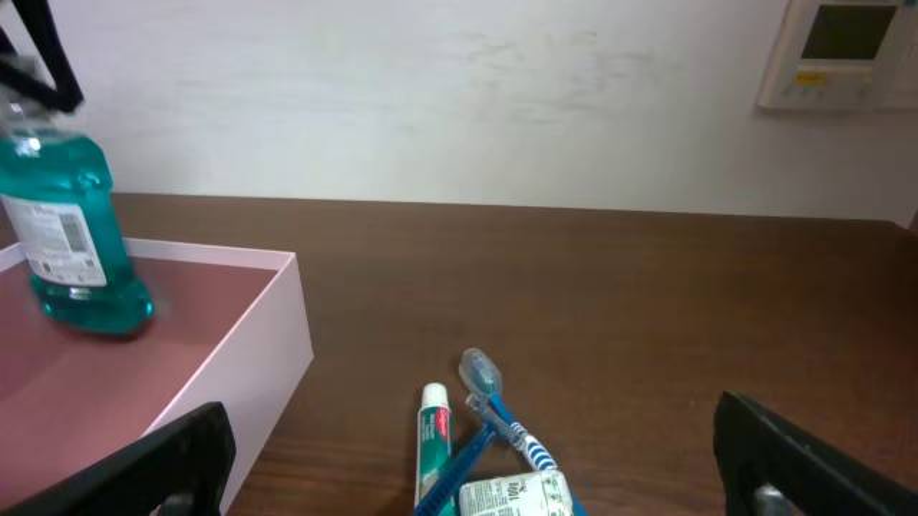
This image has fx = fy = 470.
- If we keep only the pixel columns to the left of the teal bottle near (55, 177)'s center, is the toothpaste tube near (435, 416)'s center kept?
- no
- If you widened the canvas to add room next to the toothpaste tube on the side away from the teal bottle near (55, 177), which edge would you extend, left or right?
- right
